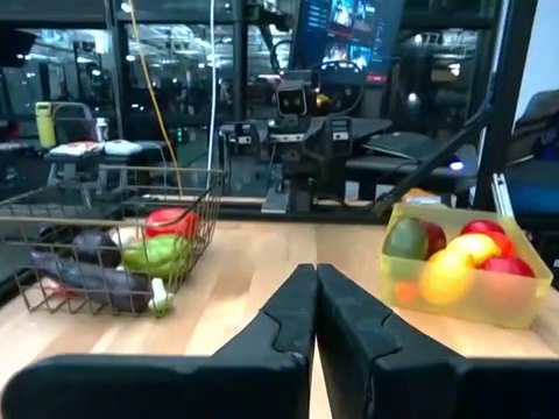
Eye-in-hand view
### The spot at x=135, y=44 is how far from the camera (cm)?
345.7 cm

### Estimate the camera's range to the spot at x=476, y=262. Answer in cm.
45.0 cm

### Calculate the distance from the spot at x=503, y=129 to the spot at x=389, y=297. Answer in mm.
429 mm

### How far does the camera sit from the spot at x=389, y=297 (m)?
0.462 m

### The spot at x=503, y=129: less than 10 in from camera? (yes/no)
no

